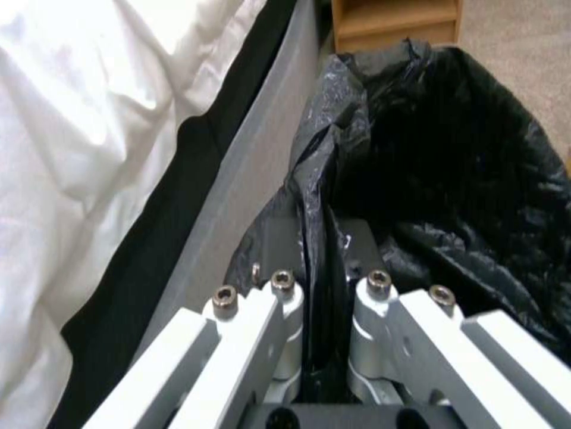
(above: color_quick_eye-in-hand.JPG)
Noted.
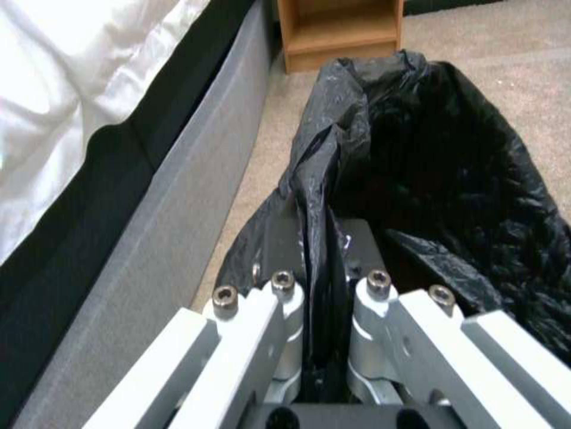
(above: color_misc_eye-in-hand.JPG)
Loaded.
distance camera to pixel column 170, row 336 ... 0.074 m
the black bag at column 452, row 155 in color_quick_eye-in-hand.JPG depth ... 0.186 m
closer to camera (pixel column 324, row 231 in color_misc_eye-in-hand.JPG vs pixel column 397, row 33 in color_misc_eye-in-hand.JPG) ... pixel column 324, row 231 in color_misc_eye-in-hand.JPG
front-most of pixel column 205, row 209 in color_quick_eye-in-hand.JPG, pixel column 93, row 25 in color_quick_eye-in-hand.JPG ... pixel column 93, row 25 in color_quick_eye-in-hand.JPG
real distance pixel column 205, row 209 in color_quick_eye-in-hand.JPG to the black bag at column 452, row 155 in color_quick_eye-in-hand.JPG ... 0.384 m
